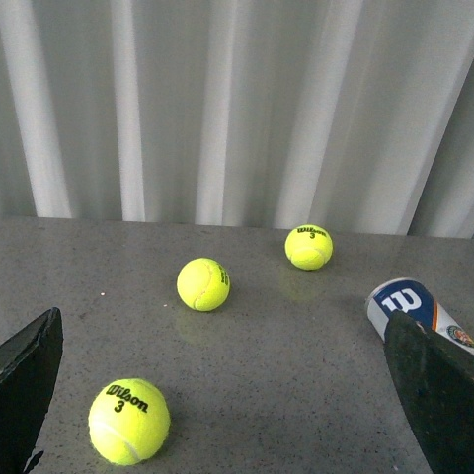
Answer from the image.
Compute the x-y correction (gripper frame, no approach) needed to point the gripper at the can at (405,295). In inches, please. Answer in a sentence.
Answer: To center the can at (405,295) on the tool axis, the gripper moves 9.0 inches to the right and 7.5 inches down.
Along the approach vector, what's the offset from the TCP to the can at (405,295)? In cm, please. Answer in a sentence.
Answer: For the fingertips to be even with the can at (405,295), the arm must advance 25.9 centimeters.
